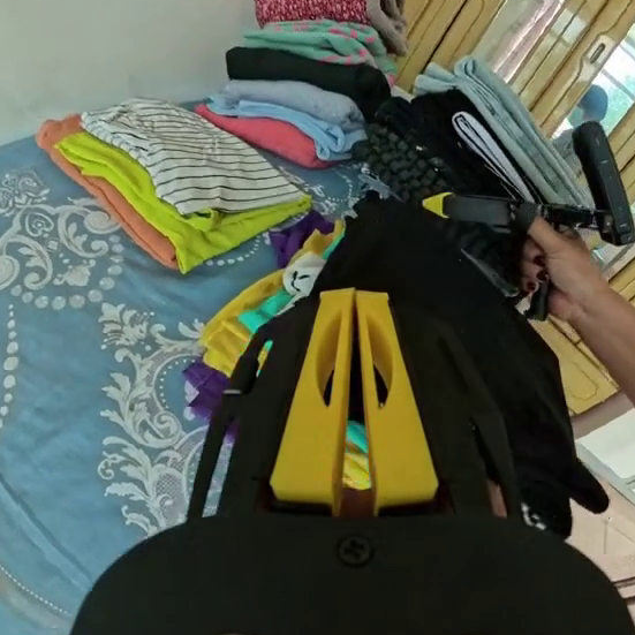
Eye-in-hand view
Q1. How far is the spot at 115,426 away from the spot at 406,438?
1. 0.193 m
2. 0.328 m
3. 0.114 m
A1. 2.

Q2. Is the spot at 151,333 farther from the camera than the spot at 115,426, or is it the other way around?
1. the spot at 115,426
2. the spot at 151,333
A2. 2.

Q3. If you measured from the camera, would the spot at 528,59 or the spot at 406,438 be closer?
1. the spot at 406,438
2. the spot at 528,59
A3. 1.

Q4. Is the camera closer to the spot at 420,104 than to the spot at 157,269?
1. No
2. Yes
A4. 1.

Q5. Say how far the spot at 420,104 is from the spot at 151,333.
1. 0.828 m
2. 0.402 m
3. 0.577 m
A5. 3.

